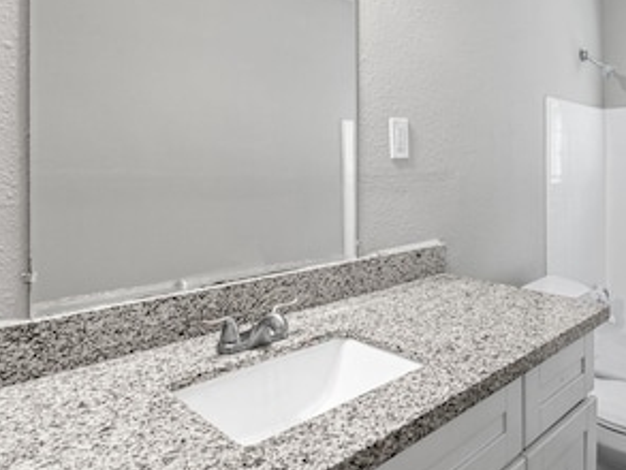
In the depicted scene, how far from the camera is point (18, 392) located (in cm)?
95

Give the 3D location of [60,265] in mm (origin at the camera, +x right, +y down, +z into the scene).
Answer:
(-430, 44, 1032)

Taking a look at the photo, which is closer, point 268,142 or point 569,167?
point 268,142

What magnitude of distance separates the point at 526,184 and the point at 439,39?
31.1 inches

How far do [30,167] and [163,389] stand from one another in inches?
17.5

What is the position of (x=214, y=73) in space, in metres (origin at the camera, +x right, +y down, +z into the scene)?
(-0.21, -0.37, 1.18)

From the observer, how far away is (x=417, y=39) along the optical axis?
1.56 metres

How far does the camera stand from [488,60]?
1.81 m

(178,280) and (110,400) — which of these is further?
(178,280)

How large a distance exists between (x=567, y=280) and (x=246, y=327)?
151 cm

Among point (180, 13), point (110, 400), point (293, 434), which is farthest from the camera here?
point (180, 13)

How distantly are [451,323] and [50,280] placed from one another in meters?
0.79

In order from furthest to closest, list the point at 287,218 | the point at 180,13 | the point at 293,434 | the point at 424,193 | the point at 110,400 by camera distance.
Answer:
the point at 424,193
the point at 287,218
the point at 180,13
the point at 110,400
the point at 293,434

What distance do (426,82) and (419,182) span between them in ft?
1.09

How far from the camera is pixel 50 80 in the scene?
982 mm

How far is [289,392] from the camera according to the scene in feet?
3.63

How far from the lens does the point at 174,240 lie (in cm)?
116

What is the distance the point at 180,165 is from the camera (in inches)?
45.3

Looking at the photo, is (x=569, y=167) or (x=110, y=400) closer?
(x=110, y=400)

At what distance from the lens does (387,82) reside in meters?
1.49

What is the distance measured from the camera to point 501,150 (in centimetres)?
191

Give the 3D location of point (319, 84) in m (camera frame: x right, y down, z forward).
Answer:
(0.03, -0.41, 1.35)

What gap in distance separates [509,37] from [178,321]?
163cm
